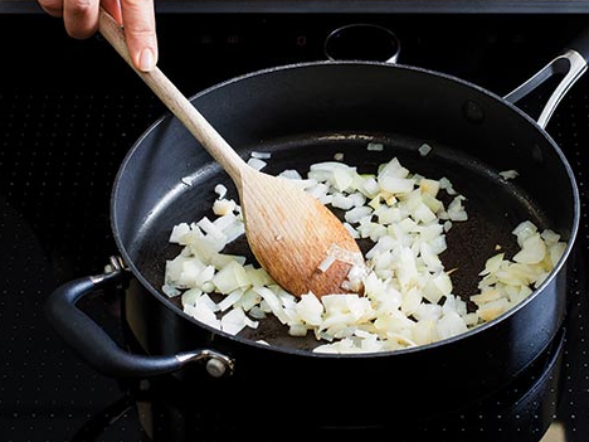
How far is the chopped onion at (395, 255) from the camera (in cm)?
92.6
